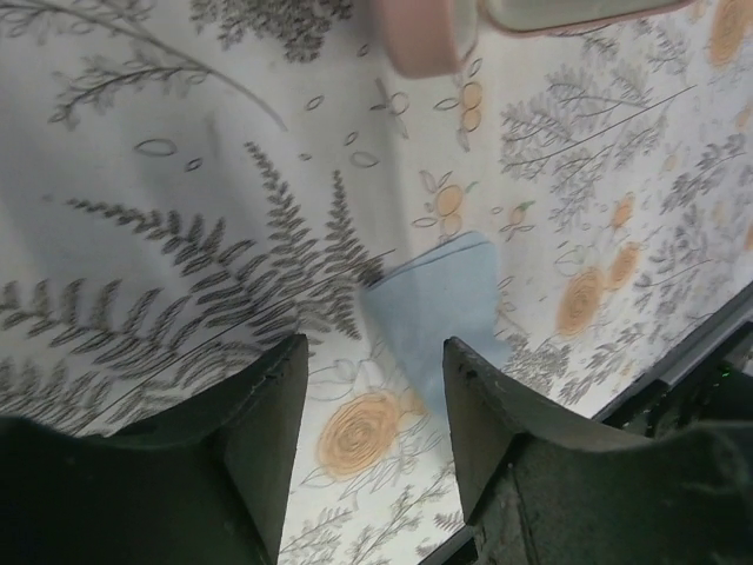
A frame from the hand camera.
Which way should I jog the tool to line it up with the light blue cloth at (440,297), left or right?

Right

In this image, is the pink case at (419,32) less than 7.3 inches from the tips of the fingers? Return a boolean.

True

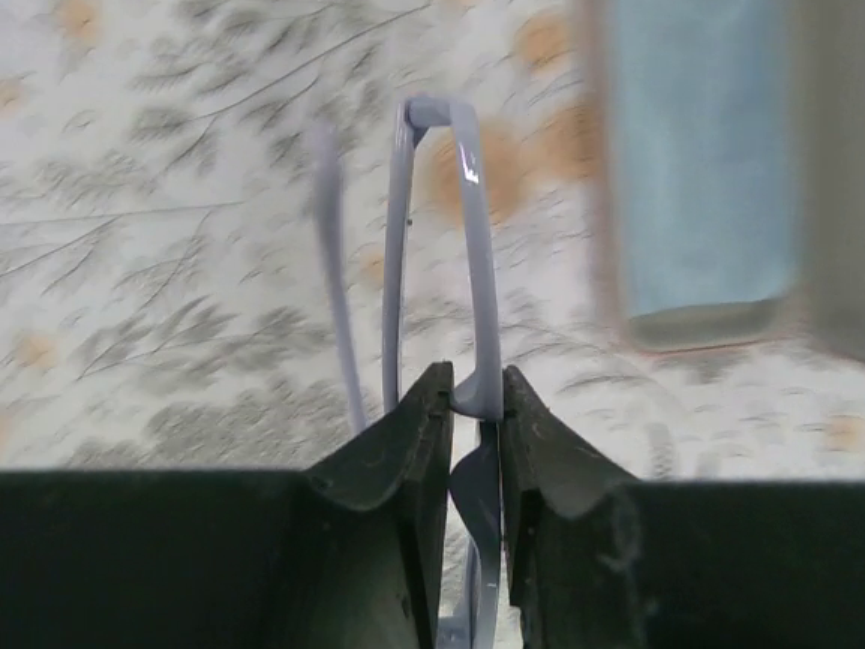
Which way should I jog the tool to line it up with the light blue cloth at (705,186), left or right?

Right

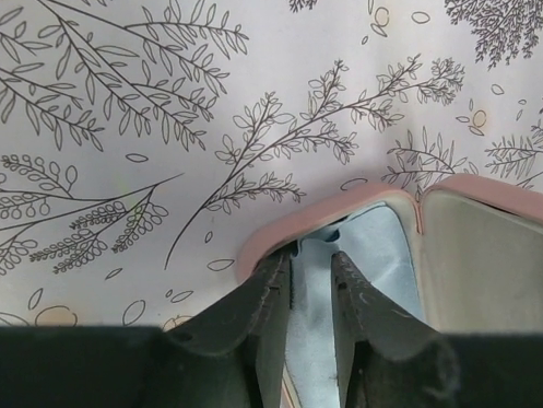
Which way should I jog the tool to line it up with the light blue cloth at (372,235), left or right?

Right

